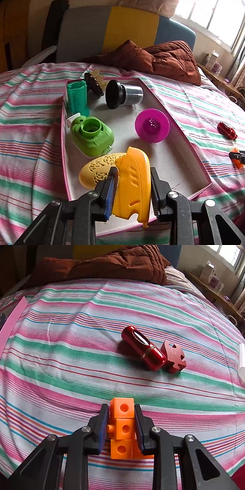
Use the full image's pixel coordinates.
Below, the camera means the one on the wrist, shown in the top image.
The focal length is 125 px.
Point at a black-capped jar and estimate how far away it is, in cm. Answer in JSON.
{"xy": [123, 94], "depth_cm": 22.1}
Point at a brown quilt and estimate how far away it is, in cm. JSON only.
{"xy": [164, 58], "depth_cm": 44.2}
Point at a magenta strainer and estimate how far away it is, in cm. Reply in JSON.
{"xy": [152, 125], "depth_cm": 20.4}
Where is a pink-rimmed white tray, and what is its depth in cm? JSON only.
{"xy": [186, 142], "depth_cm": 20.1}
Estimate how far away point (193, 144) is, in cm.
23.0
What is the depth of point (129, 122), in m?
0.232
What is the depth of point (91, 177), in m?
0.129
